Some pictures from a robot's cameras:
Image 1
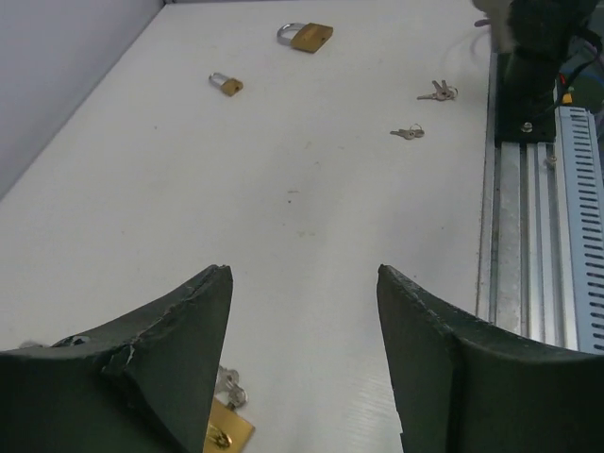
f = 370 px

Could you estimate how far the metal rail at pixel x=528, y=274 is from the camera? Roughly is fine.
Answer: 38 centimeters
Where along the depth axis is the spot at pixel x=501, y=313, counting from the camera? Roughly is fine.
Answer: 37 centimeters
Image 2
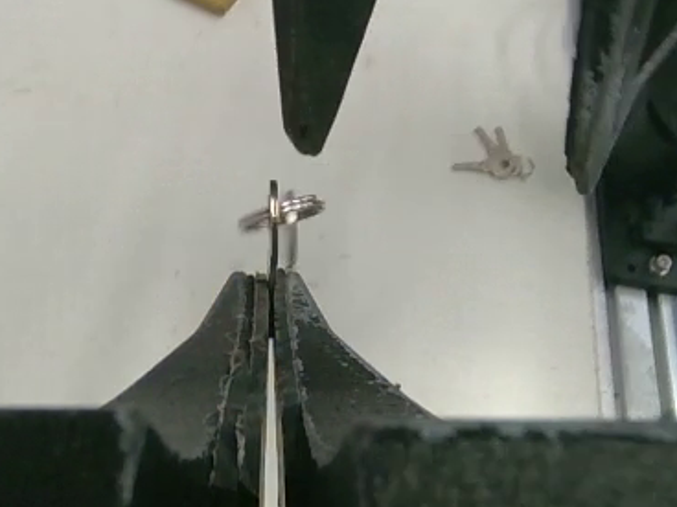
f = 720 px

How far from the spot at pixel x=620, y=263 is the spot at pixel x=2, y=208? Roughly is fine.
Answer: 41 centimeters
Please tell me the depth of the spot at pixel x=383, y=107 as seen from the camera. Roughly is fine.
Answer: 54 centimeters
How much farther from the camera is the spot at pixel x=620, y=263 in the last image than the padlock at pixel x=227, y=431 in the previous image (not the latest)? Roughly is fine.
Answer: 17 centimeters
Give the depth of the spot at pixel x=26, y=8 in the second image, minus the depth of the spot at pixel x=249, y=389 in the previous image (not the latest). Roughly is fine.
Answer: 16 centimeters
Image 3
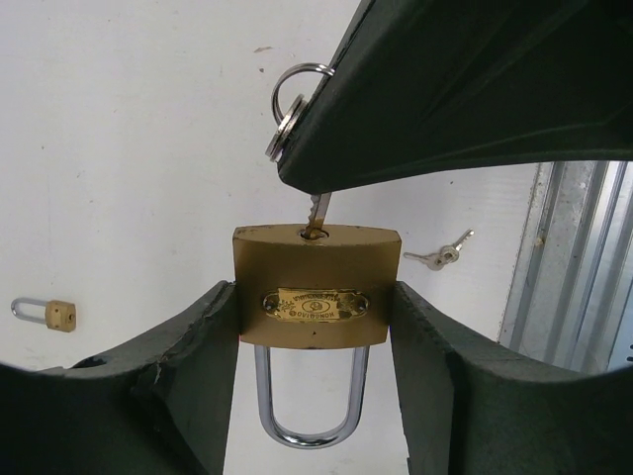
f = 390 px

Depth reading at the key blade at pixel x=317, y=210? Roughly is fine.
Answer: 13 centimeters
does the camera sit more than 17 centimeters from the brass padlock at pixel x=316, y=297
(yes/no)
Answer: no
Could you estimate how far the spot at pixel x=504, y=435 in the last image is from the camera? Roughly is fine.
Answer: 6 centimeters
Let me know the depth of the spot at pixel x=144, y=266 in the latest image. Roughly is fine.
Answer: 38 centimeters
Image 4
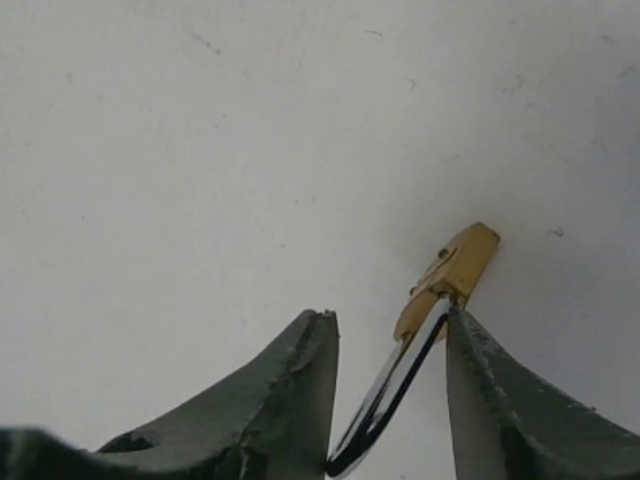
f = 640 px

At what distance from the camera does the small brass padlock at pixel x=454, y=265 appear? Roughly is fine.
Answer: 16 centimeters
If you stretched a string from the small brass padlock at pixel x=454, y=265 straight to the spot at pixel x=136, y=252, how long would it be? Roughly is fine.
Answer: 14 centimeters
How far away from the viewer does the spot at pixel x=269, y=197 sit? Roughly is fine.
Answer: 20 centimeters
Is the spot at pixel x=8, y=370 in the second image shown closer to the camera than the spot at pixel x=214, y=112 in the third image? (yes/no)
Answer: no
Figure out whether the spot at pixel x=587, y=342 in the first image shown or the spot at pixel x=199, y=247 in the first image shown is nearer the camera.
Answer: the spot at pixel x=587, y=342 in the first image shown
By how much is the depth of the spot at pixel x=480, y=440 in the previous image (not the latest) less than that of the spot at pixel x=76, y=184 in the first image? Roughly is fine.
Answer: 51 centimeters
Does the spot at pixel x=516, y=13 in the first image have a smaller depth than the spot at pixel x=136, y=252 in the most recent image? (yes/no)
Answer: no
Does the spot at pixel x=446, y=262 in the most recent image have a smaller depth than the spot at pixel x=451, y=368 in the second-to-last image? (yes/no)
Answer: no
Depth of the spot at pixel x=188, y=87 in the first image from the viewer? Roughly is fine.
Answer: 66 centimeters
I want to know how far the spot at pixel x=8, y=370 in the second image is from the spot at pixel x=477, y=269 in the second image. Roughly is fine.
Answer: 30 centimeters
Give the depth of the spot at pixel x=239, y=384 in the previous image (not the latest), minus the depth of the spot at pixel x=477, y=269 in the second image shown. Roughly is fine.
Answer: -11 centimeters
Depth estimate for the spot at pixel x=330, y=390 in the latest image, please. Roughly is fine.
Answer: 13 centimeters
